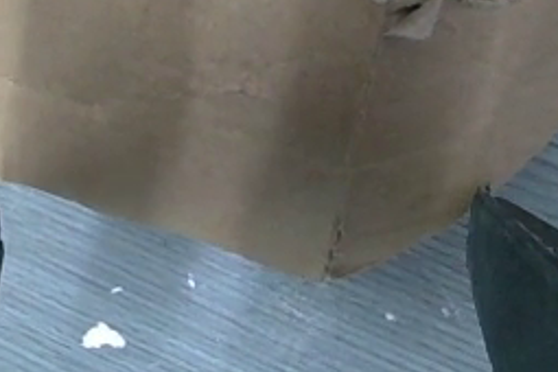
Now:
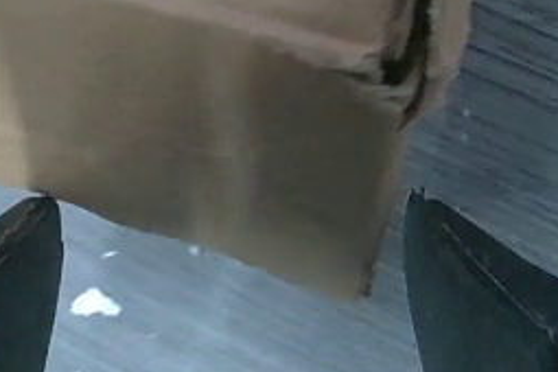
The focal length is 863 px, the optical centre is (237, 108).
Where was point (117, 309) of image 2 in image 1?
[122, 341]
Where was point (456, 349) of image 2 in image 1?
on the gripper
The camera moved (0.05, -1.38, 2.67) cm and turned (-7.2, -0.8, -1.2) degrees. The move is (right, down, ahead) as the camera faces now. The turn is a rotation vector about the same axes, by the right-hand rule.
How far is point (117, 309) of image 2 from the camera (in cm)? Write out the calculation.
Same point in image 1: (122, 341)
Lens distortion: small
With the camera's turn undone = (122, 341) rotated by (7.2, 0.8, 1.2) degrees = (133, 225)
Disparity in y = 225 − 309 = -84 px
Pixels from centre = 225 − 108 = 117 px
Depth = (focal length × move down − pixels from centre × move ahead) / disparity = (863 × (-1.38) − 117 × 2.67) / (-84) = (-1190.94 − 312.39) / (-84) = -1503.33 / (-84) = 17.9 cm
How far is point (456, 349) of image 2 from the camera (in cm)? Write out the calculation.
Same point in image 1: it moves with the camera, so can't triangulate
Estimated depth ≈ 11.5 cm
